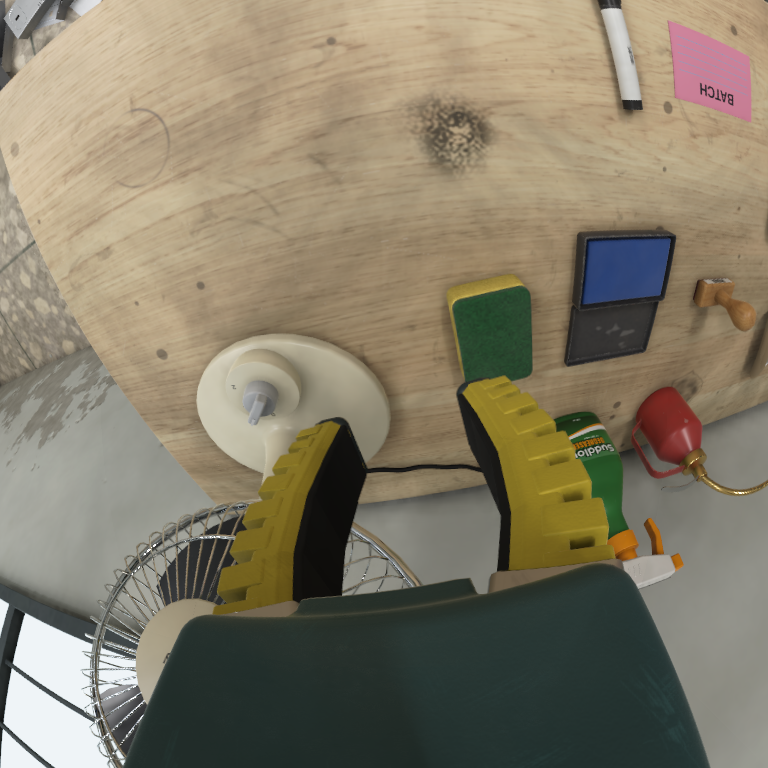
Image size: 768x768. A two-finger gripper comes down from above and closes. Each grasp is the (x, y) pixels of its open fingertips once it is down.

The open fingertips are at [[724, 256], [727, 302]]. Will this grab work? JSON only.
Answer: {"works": false, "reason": "finger_hits_object"}

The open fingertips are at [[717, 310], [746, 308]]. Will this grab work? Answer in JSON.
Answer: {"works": true}

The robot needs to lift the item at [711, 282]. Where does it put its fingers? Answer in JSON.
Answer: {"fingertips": [[728, 326], [741, 287]]}

